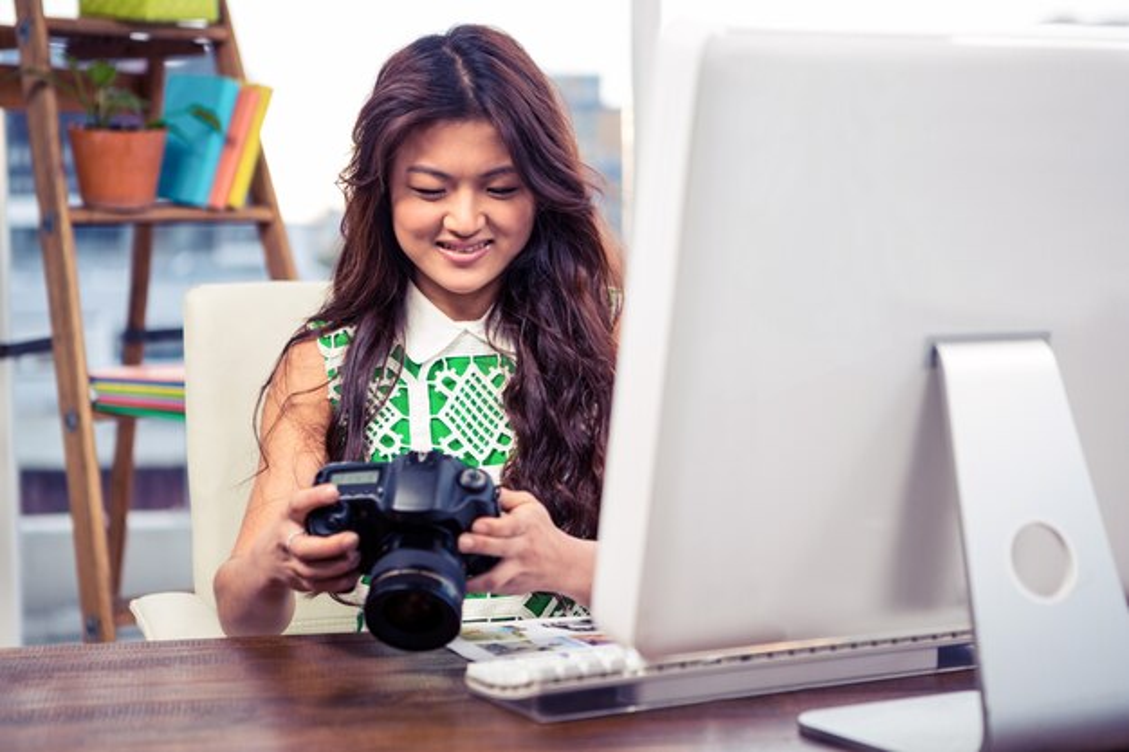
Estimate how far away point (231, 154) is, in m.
2.775
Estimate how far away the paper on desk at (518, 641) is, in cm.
128.5
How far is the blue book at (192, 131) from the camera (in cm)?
276.4
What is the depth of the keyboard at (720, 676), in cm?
108.7
